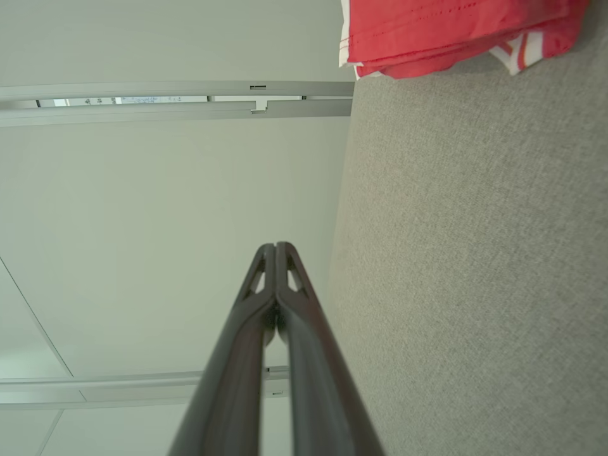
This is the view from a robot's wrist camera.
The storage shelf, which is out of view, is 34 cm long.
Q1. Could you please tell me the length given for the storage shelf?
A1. 34 cm

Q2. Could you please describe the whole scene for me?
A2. A pair of narrow gripper fingers points over a grey, fabric-like surface, with a red and white piece of folded cloth near one corner. Pale panels with metallic-looking rails fill the other side, and the view appears to be turned sideways.

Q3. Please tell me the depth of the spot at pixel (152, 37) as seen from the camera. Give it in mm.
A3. 587

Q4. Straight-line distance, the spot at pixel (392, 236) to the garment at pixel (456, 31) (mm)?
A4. 180

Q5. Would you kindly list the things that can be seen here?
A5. In view are a gripper's two fingers, a red and white cloth item, a grey textured surface, and pale panels with rails.

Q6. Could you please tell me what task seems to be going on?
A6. It may be a cloth-handling task, such as picking up or folding fabric, though the gripper isn't holding anything yet.

